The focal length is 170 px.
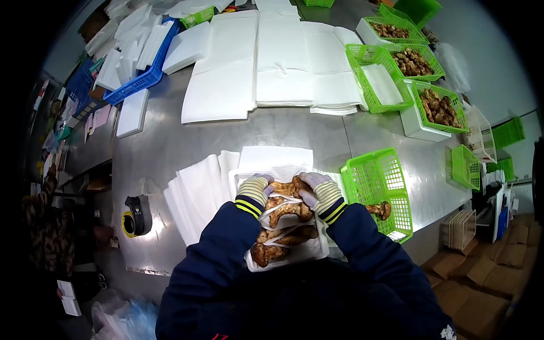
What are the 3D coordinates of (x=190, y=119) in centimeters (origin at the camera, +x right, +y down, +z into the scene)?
(-34.9, -23.5, 56.3)

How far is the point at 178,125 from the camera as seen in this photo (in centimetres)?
56.7

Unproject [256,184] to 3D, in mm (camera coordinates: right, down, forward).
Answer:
(-58, 6, 392)

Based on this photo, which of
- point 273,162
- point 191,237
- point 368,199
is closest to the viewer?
point 273,162

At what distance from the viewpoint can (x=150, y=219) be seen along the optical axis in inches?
21.08

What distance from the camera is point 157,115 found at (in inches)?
22.69

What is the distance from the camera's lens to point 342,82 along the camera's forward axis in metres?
0.56

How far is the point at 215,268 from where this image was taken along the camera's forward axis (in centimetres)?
28.5

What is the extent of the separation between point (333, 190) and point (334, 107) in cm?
36.3

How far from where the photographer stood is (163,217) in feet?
1.76

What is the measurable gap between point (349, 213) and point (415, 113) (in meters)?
0.67

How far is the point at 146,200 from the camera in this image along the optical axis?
53.3 centimetres

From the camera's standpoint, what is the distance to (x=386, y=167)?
604mm

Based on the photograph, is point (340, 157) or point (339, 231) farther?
point (340, 157)

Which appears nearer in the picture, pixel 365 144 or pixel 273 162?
pixel 273 162

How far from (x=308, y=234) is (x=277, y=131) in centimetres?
36.0

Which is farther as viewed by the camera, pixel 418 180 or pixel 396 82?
pixel 418 180

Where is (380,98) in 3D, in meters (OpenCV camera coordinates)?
(0.437, -0.372, 0.624)

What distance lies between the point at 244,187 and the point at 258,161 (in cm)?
10.4

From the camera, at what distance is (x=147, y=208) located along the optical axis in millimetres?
538

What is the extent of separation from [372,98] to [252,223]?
618 mm

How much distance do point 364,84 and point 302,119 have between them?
31.0 centimetres

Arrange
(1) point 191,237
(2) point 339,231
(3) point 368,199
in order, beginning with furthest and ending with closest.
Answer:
1. (3) point 368,199
2. (1) point 191,237
3. (2) point 339,231
